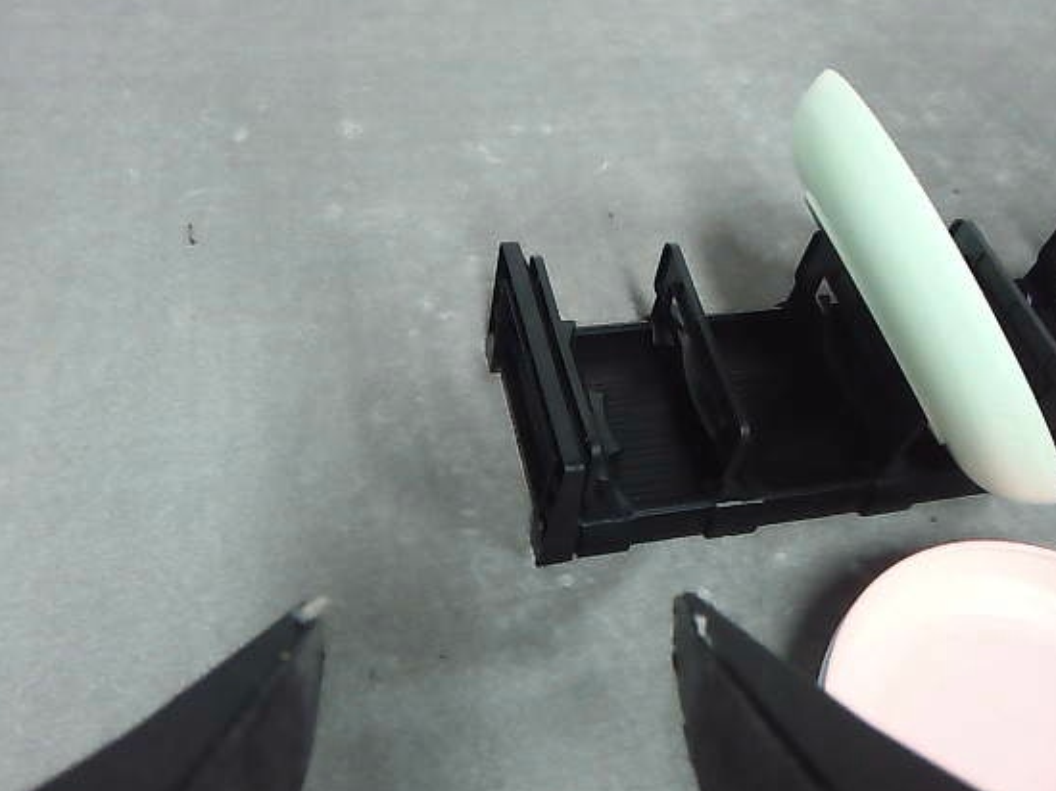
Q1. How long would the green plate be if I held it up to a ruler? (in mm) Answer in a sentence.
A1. The true length of the green plate, not its pixel size, is 172 mm.

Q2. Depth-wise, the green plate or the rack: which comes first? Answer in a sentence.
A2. Between the green plate and the rack, the one that comes first in depth is the green plate.

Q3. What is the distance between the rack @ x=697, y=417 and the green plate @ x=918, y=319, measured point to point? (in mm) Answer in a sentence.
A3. The Euclidean distance from the rack to the green plate measures 125 mm.

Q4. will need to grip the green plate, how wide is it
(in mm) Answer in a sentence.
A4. The width of the green plate is 39 mm.

